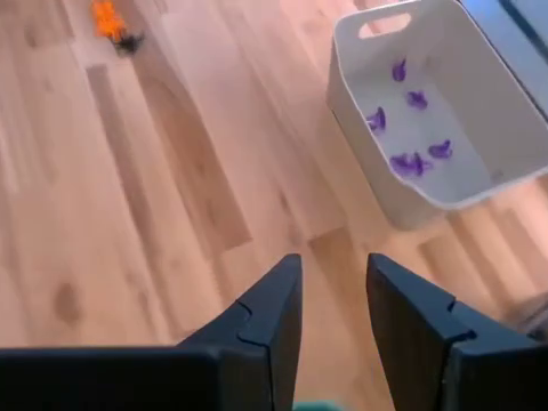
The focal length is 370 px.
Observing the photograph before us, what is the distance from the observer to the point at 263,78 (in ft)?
1.29

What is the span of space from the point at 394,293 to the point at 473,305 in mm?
289

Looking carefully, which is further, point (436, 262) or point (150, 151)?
point (150, 151)

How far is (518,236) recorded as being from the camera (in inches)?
13.44

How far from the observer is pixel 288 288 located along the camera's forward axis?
0.264ft

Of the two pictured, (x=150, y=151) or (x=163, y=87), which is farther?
(x=163, y=87)

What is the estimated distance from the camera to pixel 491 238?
0.34 meters

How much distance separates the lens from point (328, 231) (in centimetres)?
33.5

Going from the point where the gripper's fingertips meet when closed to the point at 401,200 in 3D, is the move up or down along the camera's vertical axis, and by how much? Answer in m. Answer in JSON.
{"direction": "up", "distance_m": 0.023}

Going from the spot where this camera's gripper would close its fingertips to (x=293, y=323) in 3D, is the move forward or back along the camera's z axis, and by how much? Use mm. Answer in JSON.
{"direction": "back", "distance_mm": 29}

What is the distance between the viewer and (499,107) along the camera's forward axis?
12.90 inches

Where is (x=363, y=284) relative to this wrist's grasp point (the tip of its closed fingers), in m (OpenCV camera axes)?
(0.059, 0.051, 0.211)

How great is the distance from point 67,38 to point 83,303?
27.2 cm

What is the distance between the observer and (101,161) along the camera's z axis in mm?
348

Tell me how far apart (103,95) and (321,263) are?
0.27 metres

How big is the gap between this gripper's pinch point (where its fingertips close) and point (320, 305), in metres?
0.21

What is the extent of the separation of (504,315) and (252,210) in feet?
0.80

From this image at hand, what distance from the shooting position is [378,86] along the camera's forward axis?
1.280 feet

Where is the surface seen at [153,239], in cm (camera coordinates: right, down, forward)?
(-10.2, 2.9, 32.5)

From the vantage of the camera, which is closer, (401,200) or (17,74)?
(401,200)

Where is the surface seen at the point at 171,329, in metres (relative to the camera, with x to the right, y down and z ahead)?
(-0.080, 0.098, 0.299)

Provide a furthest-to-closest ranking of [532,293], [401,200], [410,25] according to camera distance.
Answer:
[410,25], [532,293], [401,200]

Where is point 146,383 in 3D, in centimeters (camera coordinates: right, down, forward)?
(-1.2, 1.7, 3.6)

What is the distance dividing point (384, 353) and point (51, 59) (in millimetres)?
426

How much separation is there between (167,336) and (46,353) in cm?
28.2

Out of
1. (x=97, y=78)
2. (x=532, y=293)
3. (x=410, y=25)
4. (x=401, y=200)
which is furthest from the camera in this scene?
(x=97, y=78)

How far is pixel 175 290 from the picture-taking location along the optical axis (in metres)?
0.31
